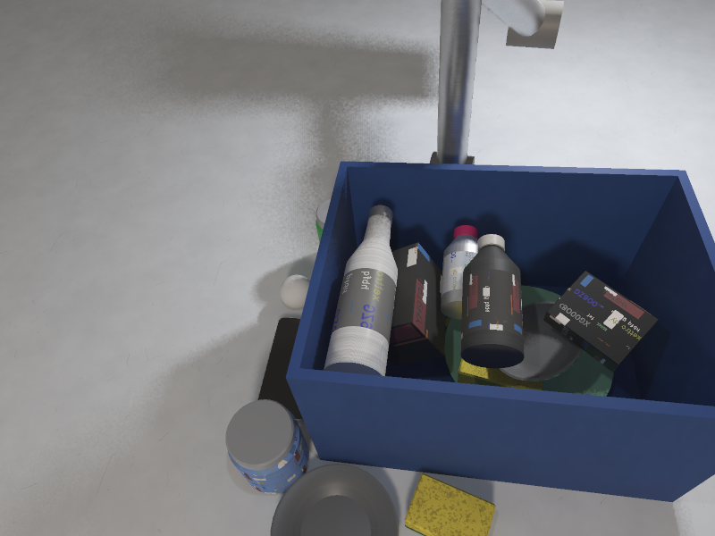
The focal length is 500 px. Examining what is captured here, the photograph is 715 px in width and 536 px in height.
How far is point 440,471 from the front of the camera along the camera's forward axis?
1.913ft

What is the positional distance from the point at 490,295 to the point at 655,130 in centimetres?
69.1

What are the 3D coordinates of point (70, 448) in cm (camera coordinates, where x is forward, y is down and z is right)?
(65.0, 23.5, -37.4)

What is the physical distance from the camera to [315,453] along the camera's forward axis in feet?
2.034

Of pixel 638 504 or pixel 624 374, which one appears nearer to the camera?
pixel 638 504

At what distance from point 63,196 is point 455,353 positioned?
811mm

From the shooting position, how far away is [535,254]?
69.6 cm

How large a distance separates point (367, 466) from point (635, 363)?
37.0cm

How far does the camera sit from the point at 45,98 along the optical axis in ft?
4.004

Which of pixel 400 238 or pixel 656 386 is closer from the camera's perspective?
pixel 656 386

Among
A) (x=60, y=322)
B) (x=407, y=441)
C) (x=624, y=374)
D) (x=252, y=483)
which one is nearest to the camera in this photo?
(x=407, y=441)

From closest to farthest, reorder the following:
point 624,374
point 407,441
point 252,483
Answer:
1. point 407,441
2. point 252,483
3. point 624,374

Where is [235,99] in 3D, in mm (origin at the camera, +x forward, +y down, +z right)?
(1147, -387, -280)

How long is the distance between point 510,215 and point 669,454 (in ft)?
1.039

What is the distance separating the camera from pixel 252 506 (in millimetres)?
587

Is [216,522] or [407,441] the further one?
[216,522]

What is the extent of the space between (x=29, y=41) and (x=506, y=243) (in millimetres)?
1495

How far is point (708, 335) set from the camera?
48.3 centimetres

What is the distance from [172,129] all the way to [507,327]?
0.892m

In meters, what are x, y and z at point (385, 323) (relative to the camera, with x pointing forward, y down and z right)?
(0.505, 0.056, 0.028)

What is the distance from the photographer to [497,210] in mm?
642

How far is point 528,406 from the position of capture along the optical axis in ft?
1.382

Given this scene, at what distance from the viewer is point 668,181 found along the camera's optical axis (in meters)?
0.572
